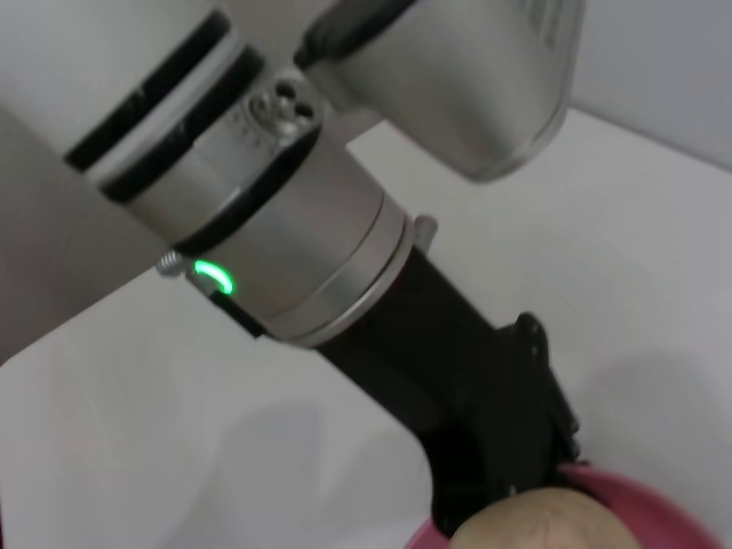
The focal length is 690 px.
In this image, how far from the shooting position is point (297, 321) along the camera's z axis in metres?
0.239

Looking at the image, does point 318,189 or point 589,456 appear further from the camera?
point 589,456

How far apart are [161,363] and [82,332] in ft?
0.403

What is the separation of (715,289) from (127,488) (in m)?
0.428

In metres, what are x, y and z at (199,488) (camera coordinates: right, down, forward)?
(-0.121, 0.147, 0.483)

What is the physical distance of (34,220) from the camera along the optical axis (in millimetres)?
1396

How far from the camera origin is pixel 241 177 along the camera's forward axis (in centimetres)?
20.9

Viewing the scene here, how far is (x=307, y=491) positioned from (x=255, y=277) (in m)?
0.262

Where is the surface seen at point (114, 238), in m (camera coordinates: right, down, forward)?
(-0.540, -0.079, 1.455)

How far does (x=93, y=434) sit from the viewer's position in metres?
0.561

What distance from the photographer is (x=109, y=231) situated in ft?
4.730

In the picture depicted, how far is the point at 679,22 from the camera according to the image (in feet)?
1.524

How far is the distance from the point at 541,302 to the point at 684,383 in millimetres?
113

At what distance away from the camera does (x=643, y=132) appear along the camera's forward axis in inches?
22.49

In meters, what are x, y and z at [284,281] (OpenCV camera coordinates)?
(-0.030, 0.002, 0.229)

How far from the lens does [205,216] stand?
0.212 m

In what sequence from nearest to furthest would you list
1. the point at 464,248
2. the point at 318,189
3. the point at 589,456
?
the point at 318,189
the point at 589,456
the point at 464,248

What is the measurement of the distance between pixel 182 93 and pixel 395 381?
0.128m

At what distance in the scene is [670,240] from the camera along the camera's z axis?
19.34 inches

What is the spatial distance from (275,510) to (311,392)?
91 mm

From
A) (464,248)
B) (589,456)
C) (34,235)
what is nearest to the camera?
(589,456)

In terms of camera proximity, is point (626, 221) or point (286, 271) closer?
point (286, 271)
